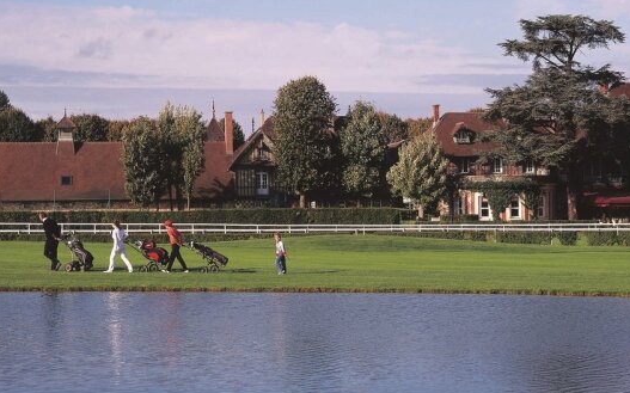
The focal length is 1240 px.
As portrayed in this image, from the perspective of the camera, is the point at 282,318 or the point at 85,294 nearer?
the point at 282,318

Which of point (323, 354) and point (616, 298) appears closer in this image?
point (323, 354)

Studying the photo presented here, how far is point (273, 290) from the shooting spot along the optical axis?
4161cm

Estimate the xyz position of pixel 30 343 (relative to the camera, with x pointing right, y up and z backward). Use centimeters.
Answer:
(-667, -345, -2926)

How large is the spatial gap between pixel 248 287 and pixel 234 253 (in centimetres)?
2698

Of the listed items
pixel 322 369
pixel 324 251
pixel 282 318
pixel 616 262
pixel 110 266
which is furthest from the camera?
pixel 324 251

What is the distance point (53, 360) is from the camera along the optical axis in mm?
26854

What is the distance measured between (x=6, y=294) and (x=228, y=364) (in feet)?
53.0

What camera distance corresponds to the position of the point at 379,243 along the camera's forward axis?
79591 millimetres

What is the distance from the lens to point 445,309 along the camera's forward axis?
36.3 metres

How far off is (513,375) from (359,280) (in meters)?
20.0

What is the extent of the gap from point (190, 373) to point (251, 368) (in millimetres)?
1381

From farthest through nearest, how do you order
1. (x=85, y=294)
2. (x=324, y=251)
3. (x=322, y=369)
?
(x=324, y=251) > (x=85, y=294) > (x=322, y=369)

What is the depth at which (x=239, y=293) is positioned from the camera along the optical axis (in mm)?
40993

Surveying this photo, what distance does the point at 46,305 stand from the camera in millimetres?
37080

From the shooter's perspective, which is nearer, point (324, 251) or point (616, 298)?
point (616, 298)

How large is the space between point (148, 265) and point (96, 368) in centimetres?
2345

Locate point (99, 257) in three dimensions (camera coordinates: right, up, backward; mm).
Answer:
(-11171, -3165, -64720)

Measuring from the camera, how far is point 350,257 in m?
66.7

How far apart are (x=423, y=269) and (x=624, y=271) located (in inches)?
324

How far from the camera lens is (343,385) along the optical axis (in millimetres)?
24282

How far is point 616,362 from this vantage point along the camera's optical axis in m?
27.0

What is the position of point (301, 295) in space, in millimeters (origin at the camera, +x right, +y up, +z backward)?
(-426, -3216, -40391)
